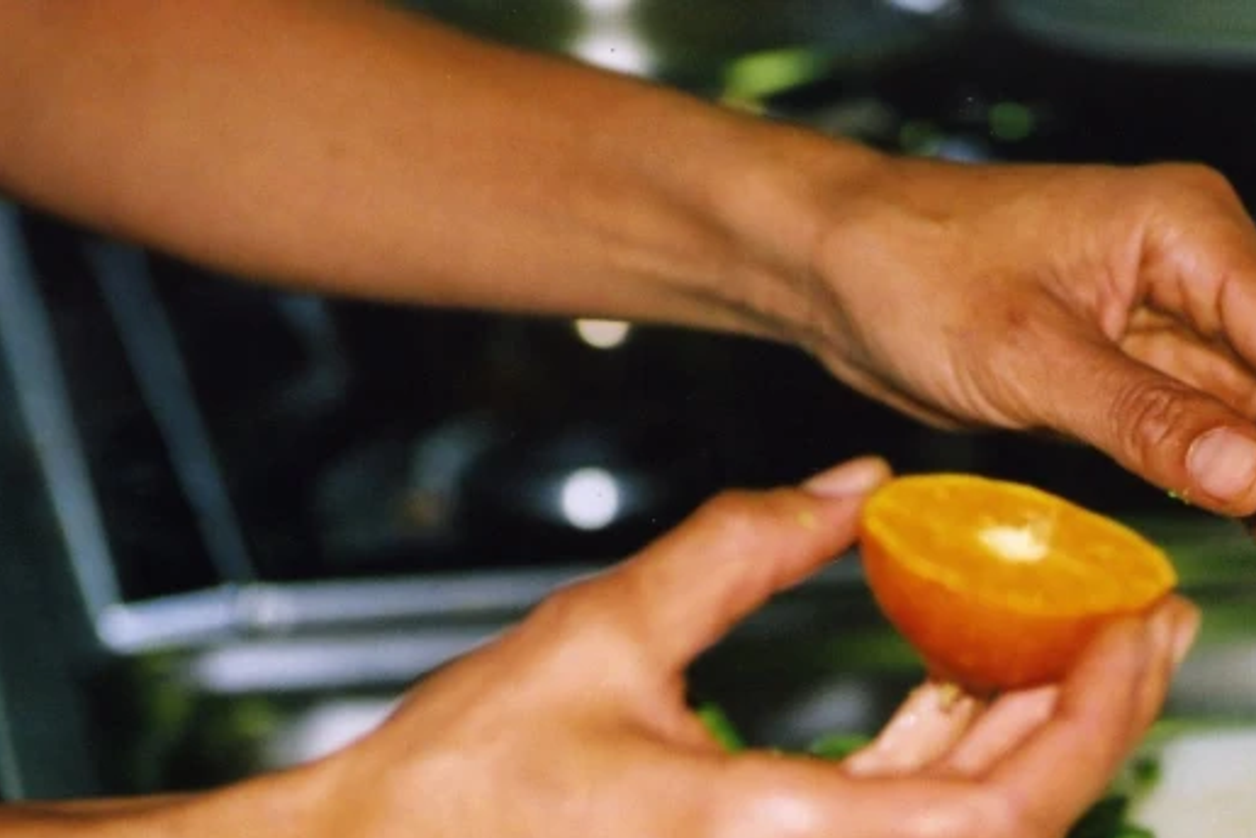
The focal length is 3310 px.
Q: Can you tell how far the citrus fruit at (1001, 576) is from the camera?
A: 73.0 centimetres
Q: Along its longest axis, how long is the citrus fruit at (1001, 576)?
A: 6.7 centimetres
